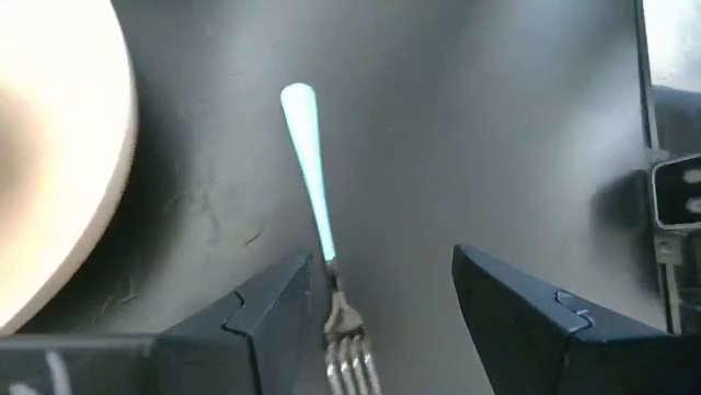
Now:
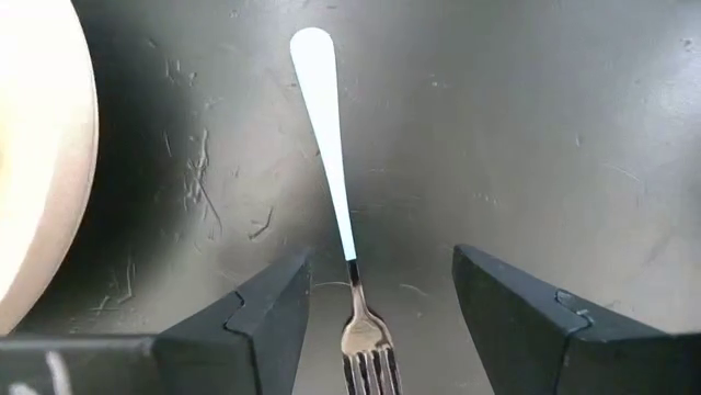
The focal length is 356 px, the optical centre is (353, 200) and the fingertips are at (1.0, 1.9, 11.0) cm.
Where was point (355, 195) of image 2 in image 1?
[333, 208]
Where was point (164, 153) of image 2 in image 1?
[173, 172]
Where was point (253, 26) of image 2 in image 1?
[247, 82]
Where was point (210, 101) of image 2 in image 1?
[213, 133]
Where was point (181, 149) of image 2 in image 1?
[188, 169]
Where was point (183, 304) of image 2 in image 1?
[182, 303]
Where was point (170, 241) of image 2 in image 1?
[173, 247]
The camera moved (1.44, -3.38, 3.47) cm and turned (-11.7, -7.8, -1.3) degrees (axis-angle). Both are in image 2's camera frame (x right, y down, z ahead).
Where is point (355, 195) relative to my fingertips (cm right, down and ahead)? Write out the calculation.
In image 1: (333, 208)
Lens distortion: small
Without the rotation = (333, 208) rotated by (11.7, 7.8, 1.3) degrees = (382, 135)
Disparity in y = 135 - 195 = -60 px
Pixels from centre = 135 - 200 = -65 px
Depth = (focal length * move down - pixels from centre * move ahead) / disparity = (356 * (-3.38) - (-65) * 3.47) / (-60) = (-1203.28 - (-225.55)) / (-60) = -977.73 / (-60) = 16.3 cm
Right of the camera = (x - centre x) * depth / focal length = (355 - 353) * 16.3 / 356 = 0.1 cm
Down from the camera = (y - centre y) * depth / focal length = (195 - 200) * 16.3 / 356 = -0.2 cm
Offset = (right, down, depth) - fingertips = (0.1, -0.2, 16.3) - (1.0, 1.9, 11.0) = (-0.9, -2.1, 5.3) cm
Is that point where the fingertips would close? no
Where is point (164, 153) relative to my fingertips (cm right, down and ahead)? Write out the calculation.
In image 1: (173, 172)
Lens distortion: small
Without the rotation = (173, 172) rotated by (11.7, 7.8, 1.3) degrees = (226, 97)
Disparity in x = 226 - 164 = 62 px
Pixels from centre = 226 - 353 = -127 px
Depth = (focal length * move right - pixels from centre * move ahead) / disparity = (356 * 1.44 - (-127) * 3.47) / 62 = (512.64 - (-440.69)) / 62 = 953.33 / 62 = 15.4 cm
Right of the camera = (x - centre x) * depth / focal length = (164 - 353) * 15.4 / 356 = -8.2 cm
Down from the camera = (y - centre y) * depth / focal length = (153 - 200) * 15.4 / 356 = -2.0 cm
Offset = (right, down, depth) - fingertips = (-8.2, -2.0, 15.4) - (1.0, 1.9, 11.0) = (-9.2, -3.9, 4.4) cm
Is that point where the fingertips would close? no
